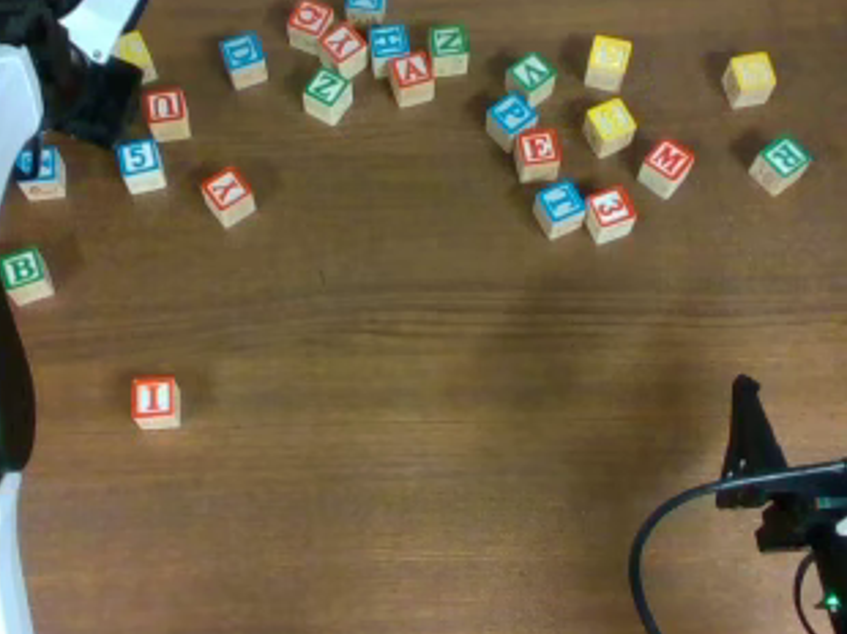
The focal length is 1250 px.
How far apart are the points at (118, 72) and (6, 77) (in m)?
0.23
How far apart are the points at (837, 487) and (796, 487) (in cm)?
2.4
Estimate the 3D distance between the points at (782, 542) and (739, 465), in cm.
5.1
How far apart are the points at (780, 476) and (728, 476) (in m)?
0.06
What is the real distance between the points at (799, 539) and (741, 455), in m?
0.06
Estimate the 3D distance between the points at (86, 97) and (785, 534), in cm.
54.5
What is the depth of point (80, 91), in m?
0.86
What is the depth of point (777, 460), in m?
0.71
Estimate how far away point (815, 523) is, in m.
0.71
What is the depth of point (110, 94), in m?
0.91
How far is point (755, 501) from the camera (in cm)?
72.7
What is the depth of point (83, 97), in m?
0.87
